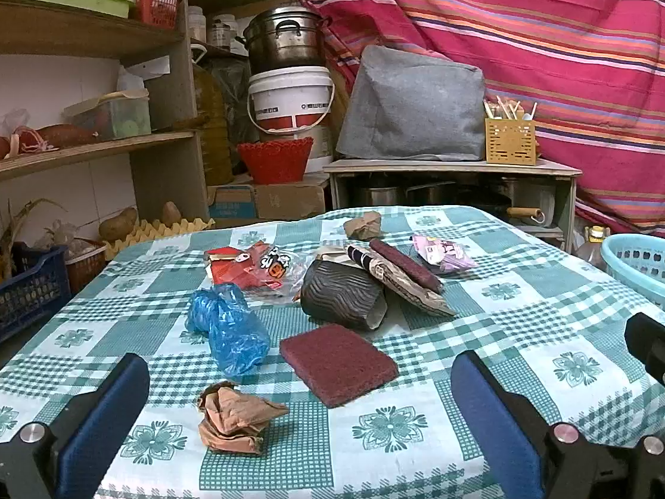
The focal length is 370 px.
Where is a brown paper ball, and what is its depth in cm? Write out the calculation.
Position in the image: (364, 224)
Edges: (344, 227), (380, 225)
Span in the image = sqrt((380 - 344)**2 + (227 - 225)**2) = 36 px
Physical span ~ 6.4 cm
Distance from the camera = focal length * physical span / span in the image = 370 * 6.4 / 36 = 65.8 cm
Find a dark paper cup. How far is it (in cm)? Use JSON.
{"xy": [343, 294], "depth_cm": 34.6}
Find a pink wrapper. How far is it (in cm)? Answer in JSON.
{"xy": [441, 253], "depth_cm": 44.8}
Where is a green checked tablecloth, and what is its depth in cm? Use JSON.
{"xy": [507, 351], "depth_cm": 28.0}
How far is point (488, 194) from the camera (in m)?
1.14
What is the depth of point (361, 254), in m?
0.36
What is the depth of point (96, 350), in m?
0.36
